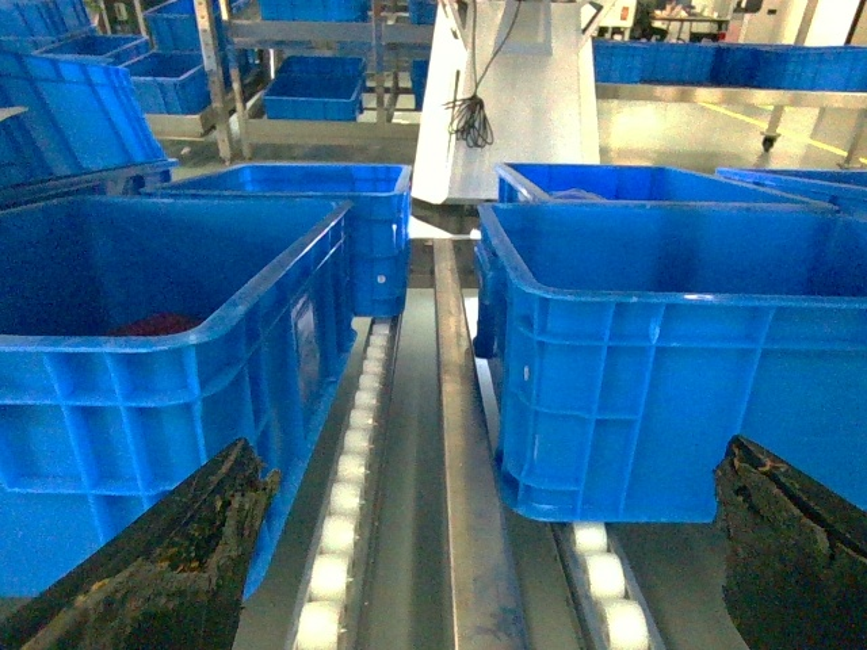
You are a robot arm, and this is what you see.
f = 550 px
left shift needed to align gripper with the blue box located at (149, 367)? yes
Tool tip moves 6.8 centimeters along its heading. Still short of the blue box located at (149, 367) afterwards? yes
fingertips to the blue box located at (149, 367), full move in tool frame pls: left 13.3 centimeters, down 5.8 centimeters, forward 11.8 centimeters
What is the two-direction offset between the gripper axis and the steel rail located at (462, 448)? right 0.5 centimeters, down 20.3 centimeters
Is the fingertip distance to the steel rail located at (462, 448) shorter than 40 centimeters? yes
